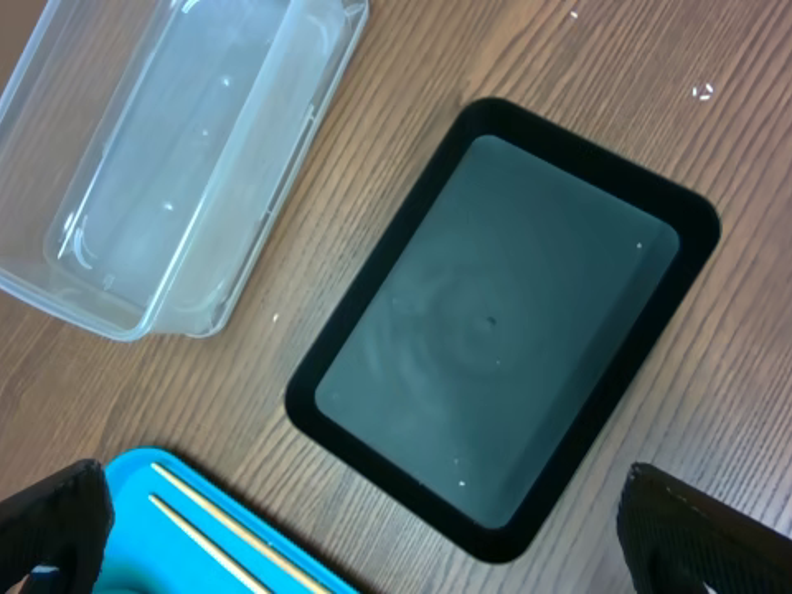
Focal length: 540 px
gap fingertips the black tray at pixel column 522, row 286 ... 316 mm
the chopstick at pixel column 177, row 484 ahead of fingertips along the gripper's axis ... 243 mm
the chopstick at pixel column 177, row 484 lateral side vs the fingertips ... Left
